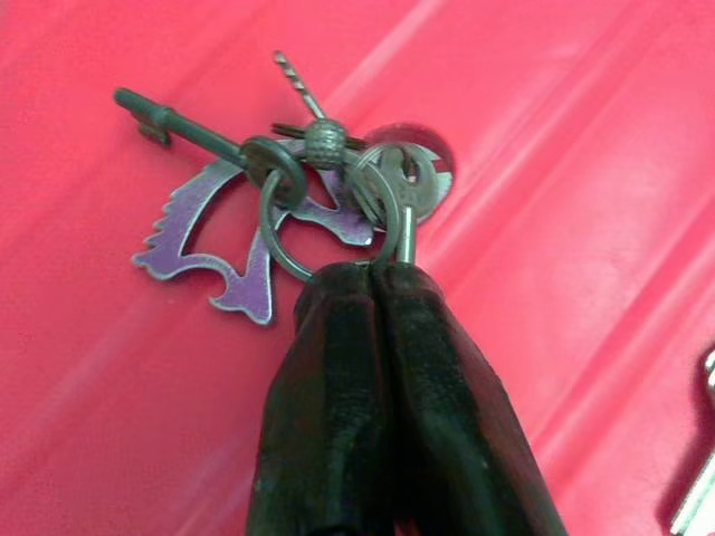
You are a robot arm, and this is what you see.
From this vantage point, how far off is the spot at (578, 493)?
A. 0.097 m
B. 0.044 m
A.
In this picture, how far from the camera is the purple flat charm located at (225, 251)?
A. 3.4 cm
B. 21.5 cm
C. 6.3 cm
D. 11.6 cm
D.
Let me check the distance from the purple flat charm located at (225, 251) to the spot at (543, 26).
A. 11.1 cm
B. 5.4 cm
A.
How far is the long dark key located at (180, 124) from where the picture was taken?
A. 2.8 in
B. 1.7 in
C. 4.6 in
C.
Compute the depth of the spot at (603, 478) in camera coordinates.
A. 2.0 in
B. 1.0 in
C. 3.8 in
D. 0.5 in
C.
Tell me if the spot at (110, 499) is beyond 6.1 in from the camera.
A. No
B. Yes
A.
